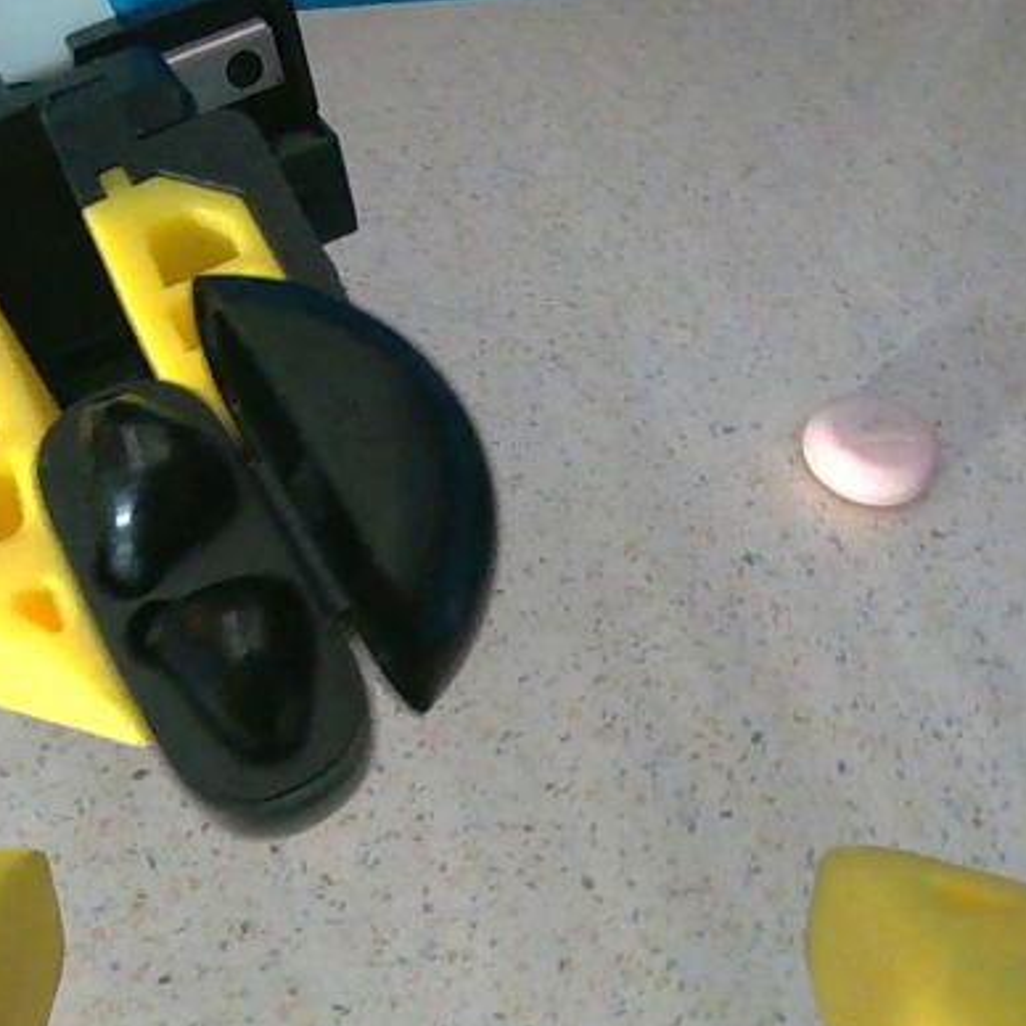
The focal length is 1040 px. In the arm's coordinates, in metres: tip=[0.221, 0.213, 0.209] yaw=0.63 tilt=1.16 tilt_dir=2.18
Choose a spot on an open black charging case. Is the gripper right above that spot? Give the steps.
Open black charging case: pixel (276, 786)
Spot straight below the gripper: below the picture
Gap right in the picture ≈ -0.014 m
Gap up in the picture ≈ 0.008 m
Picture right, in the arm's axes = (cos(yaw), sin(yaw)) = (cos(0.63), sin(0.63)) = (0.808, 0.589)
Picture up, in the arm's axes = (-sin(yaw), cos(yaw)) = (-0.589, 0.808)
Move = gap right × picture right + gap up × picture up = -0.014 × (0.808, 0.589) + 0.008 × (-0.589, 0.808) = (-0.016, -0.002) m
New position = tip + move = (0.221, 0.213) + (-0.016, -0.002) = (0.205, 0.211) m
Length of the move = √((-0.016)² + (-0.002)²) = 0.016 m
Lined up (within 0.02 m)? 0.016 < 0.02, so yes
